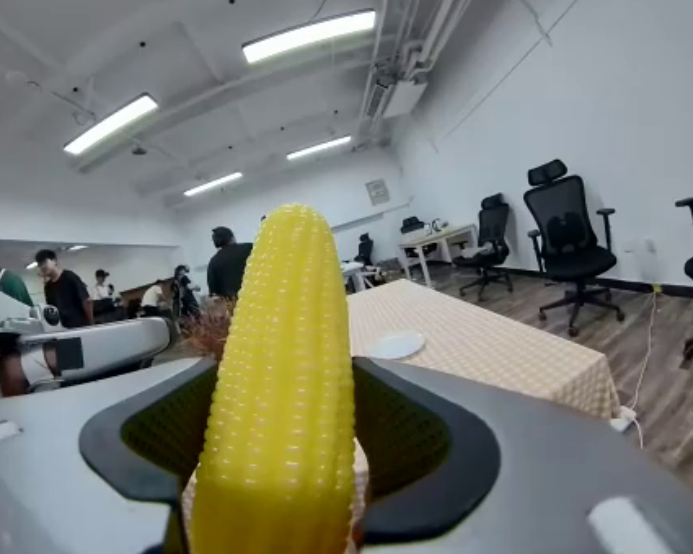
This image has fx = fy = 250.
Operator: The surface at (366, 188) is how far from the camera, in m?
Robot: Approximately 5.386 metres.
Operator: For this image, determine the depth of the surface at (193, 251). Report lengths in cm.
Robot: That's 499.2 centimetres.
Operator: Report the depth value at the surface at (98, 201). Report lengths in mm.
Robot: Roughly 2490 millimetres from the viewpoint.
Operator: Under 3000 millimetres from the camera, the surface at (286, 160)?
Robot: no
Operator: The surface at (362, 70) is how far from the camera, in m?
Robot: I'd estimate 2.927 metres.
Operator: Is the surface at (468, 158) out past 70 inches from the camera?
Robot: yes
